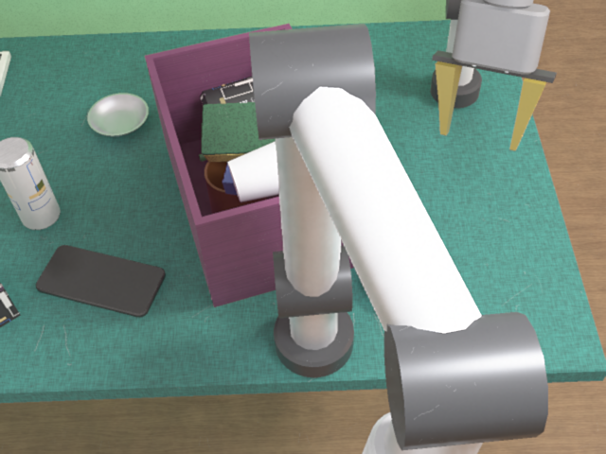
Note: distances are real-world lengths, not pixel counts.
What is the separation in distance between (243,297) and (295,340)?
115 mm

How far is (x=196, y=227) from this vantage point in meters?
0.844

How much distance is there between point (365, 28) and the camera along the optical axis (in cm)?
51.0

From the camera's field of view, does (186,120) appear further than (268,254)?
Yes

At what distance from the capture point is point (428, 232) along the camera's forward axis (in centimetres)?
46.6

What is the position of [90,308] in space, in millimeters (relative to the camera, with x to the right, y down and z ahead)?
(-270, 104, 979)

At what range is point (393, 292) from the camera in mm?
452

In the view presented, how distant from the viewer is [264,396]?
1616 mm

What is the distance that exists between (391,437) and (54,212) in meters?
0.713

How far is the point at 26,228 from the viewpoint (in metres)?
1.062

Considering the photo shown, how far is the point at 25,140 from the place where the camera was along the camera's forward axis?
97.8cm

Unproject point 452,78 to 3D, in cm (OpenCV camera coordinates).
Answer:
(15.9, -15.8, 82.0)

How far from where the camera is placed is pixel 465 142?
1138 mm

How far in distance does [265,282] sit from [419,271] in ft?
1.747

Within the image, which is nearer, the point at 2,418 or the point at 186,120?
the point at 186,120

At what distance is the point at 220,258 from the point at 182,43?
537 mm

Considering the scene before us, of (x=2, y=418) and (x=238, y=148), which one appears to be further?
(x=2, y=418)

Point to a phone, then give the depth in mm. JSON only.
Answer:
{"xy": [101, 280], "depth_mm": 995}
